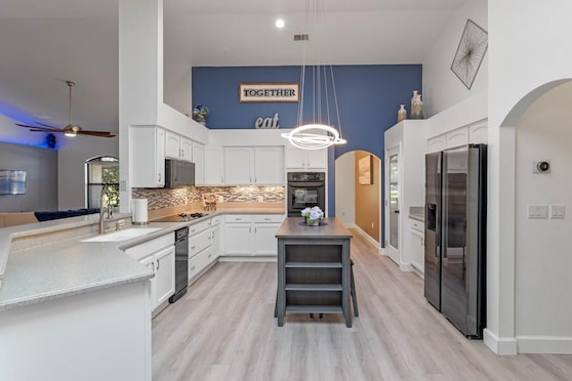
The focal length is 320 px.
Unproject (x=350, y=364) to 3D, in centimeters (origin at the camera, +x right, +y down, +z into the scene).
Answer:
(50, 135, 246)

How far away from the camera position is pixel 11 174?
7664 millimetres

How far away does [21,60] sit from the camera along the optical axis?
18.0ft

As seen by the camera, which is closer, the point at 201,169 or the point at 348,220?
the point at 201,169

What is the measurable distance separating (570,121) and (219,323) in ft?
11.8

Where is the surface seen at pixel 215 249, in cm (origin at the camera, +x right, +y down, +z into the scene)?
(-118, 99, 541)

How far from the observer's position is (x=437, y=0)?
14.0 feet

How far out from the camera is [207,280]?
470cm

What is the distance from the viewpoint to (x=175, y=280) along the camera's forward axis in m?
3.78

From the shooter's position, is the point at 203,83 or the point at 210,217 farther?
the point at 203,83

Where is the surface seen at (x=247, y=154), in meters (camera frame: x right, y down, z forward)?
(-0.71, -0.68, 5.98)

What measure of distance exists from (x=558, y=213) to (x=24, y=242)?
421cm

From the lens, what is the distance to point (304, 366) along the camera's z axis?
8.04ft

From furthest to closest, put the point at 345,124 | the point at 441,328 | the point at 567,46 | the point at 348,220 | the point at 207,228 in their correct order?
1. the point at 348,220
2. the point at 345,124
3. the point at 207,228
4. the point at 441,328
5. the point at 567,46

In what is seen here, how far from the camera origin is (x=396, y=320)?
10.7 ft

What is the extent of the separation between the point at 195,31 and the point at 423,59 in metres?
4.18

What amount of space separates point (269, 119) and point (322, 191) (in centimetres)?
177

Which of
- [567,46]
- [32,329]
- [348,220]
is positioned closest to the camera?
[32,329]

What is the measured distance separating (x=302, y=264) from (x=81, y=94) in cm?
637

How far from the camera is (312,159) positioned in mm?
5780

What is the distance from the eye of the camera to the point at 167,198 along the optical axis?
16.4 ft

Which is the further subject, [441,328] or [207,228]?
[207,228]

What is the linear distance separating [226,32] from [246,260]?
3879mm
